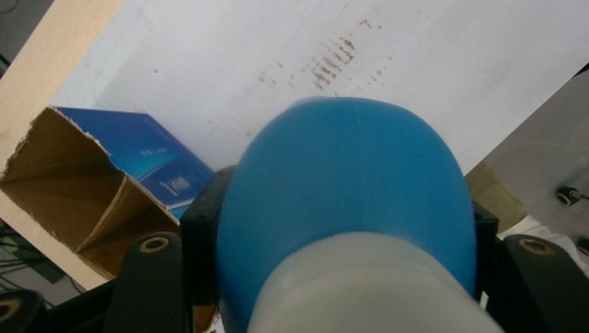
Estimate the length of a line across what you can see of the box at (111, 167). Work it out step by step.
Actual span ~ 18.3 cm
Endpoints: (52, 236), (152, 120)
Span in pixels = sqrt((152 - 52)**2 + (236 - 120)**2) = 153 px
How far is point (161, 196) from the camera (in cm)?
28.4
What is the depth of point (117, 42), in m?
0.418
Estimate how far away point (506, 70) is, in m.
0.388
